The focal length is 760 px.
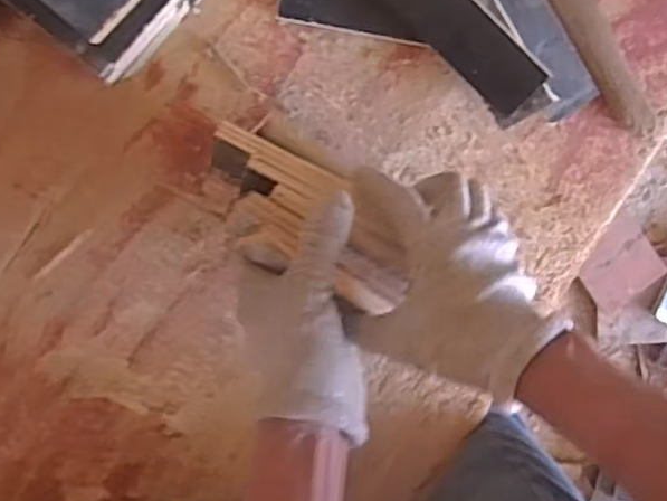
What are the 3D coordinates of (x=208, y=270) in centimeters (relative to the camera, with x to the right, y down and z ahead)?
(-8.8, 1.0, 58.7)

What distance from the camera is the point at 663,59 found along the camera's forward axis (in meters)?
0.58

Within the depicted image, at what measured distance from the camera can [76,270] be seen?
0.58m

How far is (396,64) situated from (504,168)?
0.12 metres

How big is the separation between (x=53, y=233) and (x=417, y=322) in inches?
10.84

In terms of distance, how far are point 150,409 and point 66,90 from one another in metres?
0.24

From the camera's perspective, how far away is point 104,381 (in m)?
0.60

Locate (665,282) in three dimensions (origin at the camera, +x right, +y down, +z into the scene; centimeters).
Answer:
(58.2, 5.5, 127.6)

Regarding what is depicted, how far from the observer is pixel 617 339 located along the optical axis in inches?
51.15

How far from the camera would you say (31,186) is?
0.56m

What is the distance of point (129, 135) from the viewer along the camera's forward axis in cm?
56.0

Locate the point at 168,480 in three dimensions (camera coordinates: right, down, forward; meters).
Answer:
(-0.116, 0.163, 0.621)

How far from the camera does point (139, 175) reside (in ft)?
1.86

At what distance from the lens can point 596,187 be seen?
597mm

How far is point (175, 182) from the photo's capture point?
0.57 meters

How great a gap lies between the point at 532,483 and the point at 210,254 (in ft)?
0.94
